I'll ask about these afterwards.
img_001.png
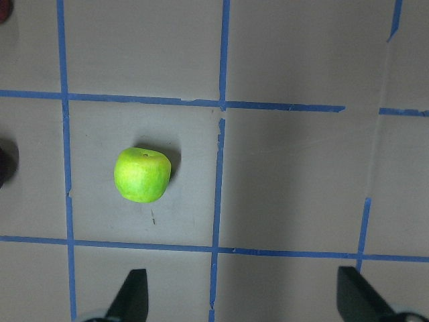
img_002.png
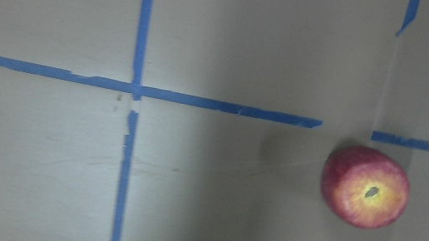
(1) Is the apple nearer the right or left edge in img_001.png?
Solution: Left
